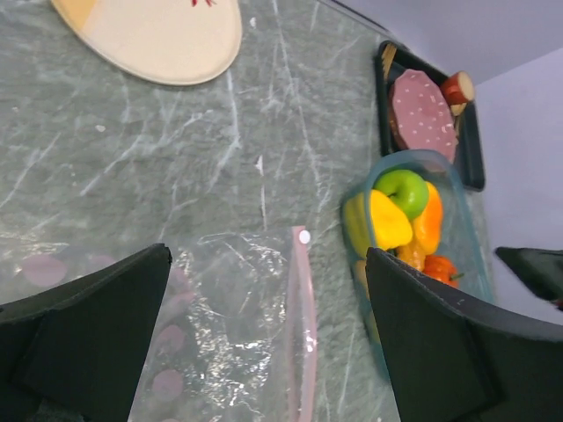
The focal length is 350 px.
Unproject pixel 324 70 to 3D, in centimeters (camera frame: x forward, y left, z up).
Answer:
(52.2, -6.7, 21.7)

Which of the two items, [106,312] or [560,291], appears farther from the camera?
[560,291]

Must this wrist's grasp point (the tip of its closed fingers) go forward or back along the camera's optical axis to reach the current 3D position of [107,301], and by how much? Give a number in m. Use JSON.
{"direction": "back", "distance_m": 0.053}

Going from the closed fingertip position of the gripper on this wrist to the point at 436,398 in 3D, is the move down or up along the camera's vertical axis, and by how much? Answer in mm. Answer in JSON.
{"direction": "down", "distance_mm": 26}

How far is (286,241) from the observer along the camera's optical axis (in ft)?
1.404

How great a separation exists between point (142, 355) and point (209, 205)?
0.262 metres

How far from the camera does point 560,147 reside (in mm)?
699

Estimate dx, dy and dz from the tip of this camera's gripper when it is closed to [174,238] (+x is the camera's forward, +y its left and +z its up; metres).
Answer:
(0.197, 0.100, -0.008)

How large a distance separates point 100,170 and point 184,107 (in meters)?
0.114

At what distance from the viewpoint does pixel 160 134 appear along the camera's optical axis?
354mm

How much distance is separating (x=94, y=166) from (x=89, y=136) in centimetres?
2.8

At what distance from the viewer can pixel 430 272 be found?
525mm

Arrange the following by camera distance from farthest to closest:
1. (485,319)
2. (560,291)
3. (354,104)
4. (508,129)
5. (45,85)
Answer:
(508,129) → (354,104) → (560,291) → (45,85) → (485,319)

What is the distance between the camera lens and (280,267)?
41.6cm

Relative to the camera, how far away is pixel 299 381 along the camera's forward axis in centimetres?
40.7

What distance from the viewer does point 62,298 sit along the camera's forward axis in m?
0.085

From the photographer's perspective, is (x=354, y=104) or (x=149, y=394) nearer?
(x=149, y=394)

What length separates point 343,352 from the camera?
1.492 feet

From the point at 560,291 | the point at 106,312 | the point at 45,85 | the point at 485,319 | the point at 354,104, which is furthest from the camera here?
the point at 354,104

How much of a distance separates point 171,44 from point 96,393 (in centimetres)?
36.8

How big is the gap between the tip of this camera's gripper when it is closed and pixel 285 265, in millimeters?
277

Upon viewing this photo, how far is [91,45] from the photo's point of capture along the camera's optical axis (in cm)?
31.7

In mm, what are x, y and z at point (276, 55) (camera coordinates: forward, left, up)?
(469, 5, 215)

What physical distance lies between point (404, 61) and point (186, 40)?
43.8cm

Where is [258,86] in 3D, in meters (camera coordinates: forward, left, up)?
(0.441, 0.028, 0.163)

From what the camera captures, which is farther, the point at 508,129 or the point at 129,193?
the point at 508,129

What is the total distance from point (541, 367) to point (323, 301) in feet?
1.345
